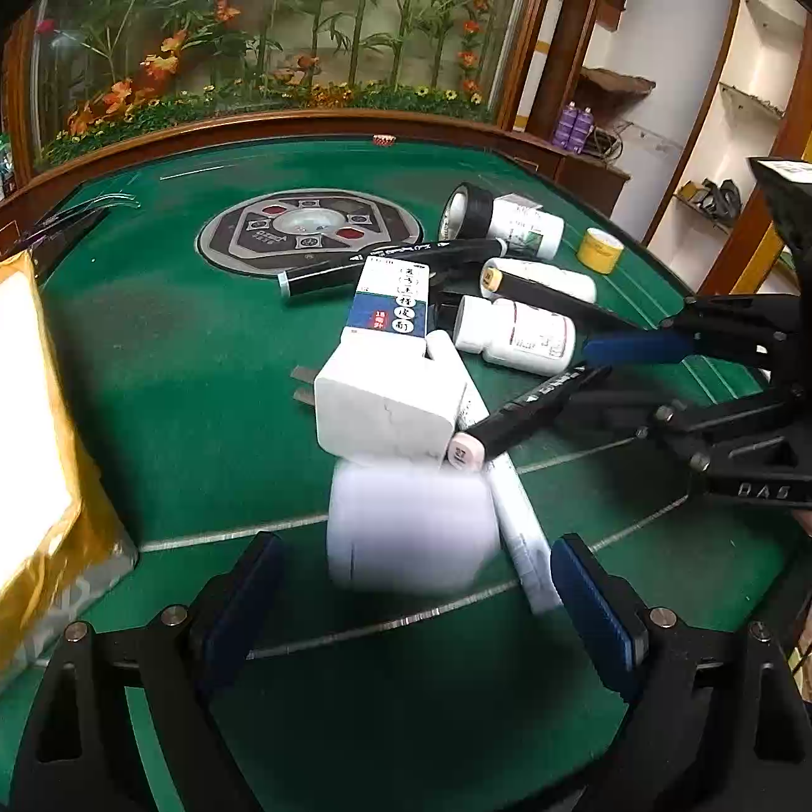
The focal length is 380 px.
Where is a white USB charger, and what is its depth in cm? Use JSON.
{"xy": [411, 531], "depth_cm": 10.6}
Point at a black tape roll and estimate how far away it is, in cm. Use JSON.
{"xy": [467, 208], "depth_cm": 22.0}
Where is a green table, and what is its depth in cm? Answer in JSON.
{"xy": [186, 388], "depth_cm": 16.3}
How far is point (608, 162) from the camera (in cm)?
122.8
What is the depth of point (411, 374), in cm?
12.8
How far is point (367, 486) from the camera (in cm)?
11.0
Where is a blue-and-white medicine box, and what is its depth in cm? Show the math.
Location: (389, 300)
Opposite edges: (354, 297), (426, 310)
Span in the image = √((426 − 354)² + (310 − 297)²) = 73 px
Real span ≈ 3.4 cm
Depth = focal length × real span / span in the image = 380 × 3.4 / 73 = 17.7 cm
